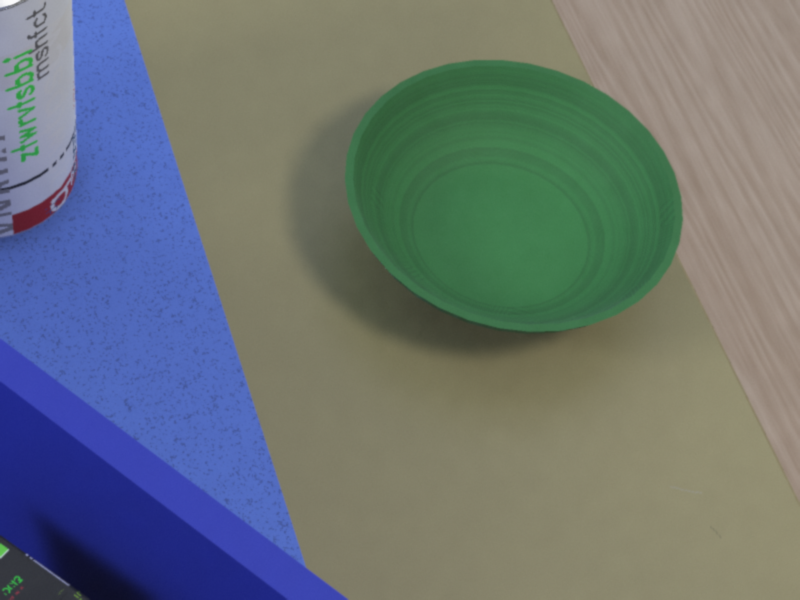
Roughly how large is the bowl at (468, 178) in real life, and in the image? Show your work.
Actual size ≈ 12.3 cm
Edge pixels: (354, 133), (672, 260)
Size in pixels = √((672 − 354)² + (260 − 133)²) = 342 px
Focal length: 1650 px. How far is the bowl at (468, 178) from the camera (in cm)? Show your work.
Distance from the camera = focal length × actual size / size in pixels = 1650 × 12.3 / 342 = 59.3 cm
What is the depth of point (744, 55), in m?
1.567
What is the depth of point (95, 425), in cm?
41.7
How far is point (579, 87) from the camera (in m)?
0.628
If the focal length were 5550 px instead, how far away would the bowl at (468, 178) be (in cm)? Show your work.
Distance from the camera = focal length × actual size / size in pixels = 5550 × 12.3 / 342 = 199.6 cm
